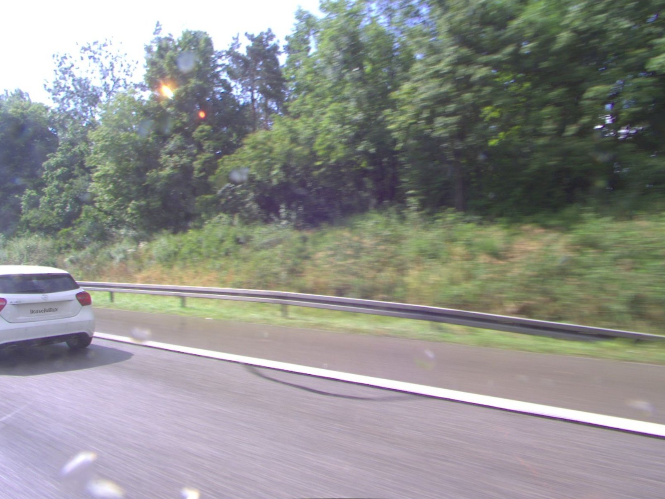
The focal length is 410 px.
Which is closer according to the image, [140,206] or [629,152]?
[629,152]

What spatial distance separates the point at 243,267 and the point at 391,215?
21.1ft

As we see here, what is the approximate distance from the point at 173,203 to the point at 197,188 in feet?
6.23

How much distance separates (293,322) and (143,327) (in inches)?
136

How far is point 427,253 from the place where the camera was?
41.3 feet

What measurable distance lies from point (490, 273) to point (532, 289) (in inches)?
59.7

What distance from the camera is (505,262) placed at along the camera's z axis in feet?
37.2

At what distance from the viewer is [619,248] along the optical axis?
9820 millimetres

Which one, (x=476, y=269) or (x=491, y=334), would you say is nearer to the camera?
(x=491, y=334)

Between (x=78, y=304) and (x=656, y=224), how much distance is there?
13294 millimetres

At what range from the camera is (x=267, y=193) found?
2048cm

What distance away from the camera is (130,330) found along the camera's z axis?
8.94 meters

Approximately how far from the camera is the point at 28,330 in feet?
18.4

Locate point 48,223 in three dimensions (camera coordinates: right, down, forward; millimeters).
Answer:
(-19734, -1761, 28706)

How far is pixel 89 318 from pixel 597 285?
1029cm

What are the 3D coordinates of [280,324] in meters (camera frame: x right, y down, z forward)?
(-1.24, 1.73, 9.77)

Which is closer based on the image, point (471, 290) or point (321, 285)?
point (471, 290)

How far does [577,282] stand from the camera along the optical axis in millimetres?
9501

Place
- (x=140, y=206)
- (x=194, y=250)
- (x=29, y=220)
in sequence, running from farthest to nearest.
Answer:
(x=29, y=220)
(x=140, y=206)
(x=194, y=250)

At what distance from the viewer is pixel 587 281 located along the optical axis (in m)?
8.99

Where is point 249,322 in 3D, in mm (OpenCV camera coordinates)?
(-2075, 1737, 10188)

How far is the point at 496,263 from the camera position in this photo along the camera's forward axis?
10.7 m

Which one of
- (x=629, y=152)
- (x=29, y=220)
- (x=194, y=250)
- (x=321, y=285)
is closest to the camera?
(x=321, y=285)
